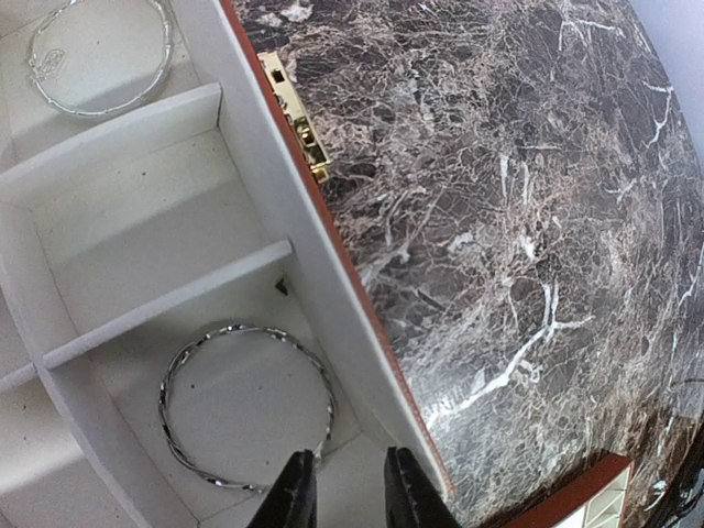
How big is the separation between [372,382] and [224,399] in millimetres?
60

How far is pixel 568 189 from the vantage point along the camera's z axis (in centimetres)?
19.9

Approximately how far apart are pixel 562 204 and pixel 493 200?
0.195 feet

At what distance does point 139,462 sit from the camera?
0.104 metres

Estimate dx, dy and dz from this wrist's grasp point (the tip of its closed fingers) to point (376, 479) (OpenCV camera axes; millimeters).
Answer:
(12, 39, 54)

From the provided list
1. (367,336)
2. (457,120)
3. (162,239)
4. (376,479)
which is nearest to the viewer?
(367,336)

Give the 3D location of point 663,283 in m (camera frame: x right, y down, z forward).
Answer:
(0.282, 0.016, 0.248)

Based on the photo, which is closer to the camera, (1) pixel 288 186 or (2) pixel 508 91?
(1) pixel 288 186

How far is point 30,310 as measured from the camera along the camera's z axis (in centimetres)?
8.0

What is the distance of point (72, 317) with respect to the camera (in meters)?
0.107

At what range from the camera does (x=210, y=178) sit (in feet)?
0.412

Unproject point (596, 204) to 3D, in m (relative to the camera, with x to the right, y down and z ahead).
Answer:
(0.169, -0.041, 0.210)

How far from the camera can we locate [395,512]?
7.9 cm

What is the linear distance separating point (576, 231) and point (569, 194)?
0.023m

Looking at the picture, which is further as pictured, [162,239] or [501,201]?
[501,201]

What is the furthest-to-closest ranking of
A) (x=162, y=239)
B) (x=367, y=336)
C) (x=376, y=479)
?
(x=376, y=479)
(x=162, y=239)
(x=367, y=336)

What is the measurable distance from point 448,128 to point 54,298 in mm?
180

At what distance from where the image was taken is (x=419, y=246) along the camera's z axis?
0.526ft

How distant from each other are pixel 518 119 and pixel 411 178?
8.7cm

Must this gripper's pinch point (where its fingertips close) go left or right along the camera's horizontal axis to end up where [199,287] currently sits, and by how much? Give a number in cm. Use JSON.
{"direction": "left", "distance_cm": 3.9}

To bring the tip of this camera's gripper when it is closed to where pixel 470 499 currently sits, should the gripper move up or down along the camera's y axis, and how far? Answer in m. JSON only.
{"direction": "down", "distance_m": 0.070}

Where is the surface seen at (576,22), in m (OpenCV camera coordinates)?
(0.195, -0.202, 0.227)

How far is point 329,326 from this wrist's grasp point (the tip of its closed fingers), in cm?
4.1

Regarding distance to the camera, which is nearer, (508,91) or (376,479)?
(376,479)

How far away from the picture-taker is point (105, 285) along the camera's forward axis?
0.112m

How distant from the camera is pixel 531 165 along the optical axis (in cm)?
18.8

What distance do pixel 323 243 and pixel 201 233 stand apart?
62 millimetres
